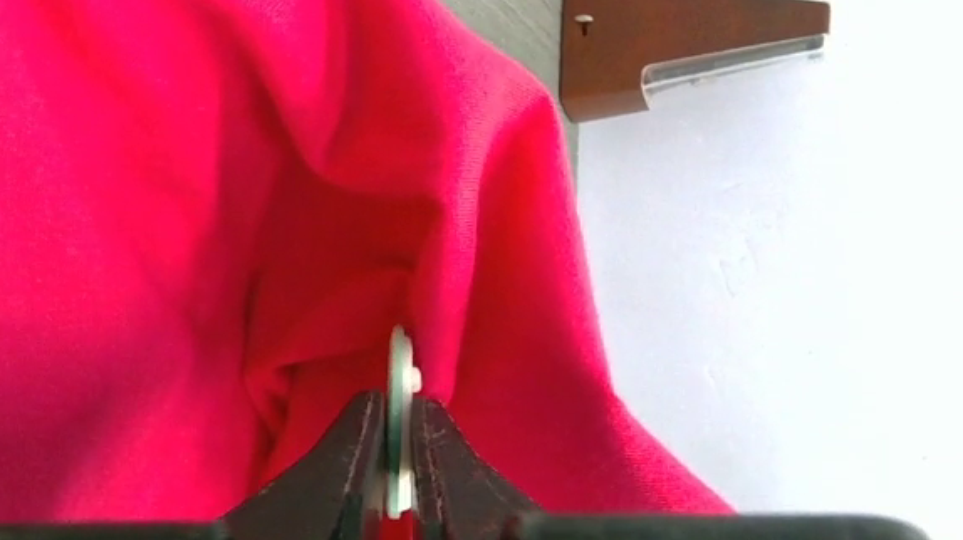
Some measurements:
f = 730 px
**Question:** teleop check: sideways distance from claw to the brooch at (x=400, y=366)?
**Answer:** right: 0.2 centimetres

**Question:** Fingertips: closer than 3 centimetres to the garment at (x=31, y=202)? True or false?
**Answer:** false

